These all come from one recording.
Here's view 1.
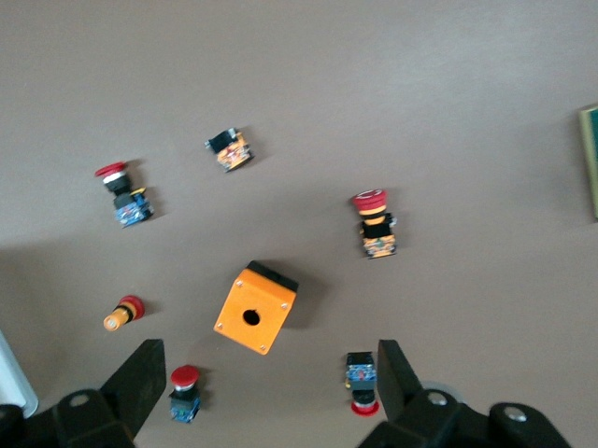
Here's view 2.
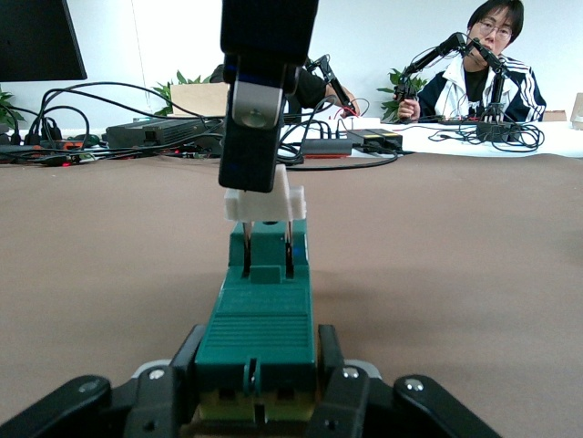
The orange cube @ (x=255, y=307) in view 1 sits 42 cm from the camera.
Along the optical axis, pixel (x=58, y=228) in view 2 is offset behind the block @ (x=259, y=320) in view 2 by 19 cm.
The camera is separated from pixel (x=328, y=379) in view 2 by 12 cm.
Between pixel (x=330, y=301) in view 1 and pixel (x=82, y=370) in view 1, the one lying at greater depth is pixel (x=82, y=370) in view 1.
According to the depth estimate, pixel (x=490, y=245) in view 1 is 42 cm from the camera.
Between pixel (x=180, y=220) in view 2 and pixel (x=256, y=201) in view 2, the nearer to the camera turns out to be pixel (x=256, y=201) in view 2.
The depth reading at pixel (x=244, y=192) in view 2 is 17 cm.
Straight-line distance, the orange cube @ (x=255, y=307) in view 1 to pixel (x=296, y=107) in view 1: 24 cm.
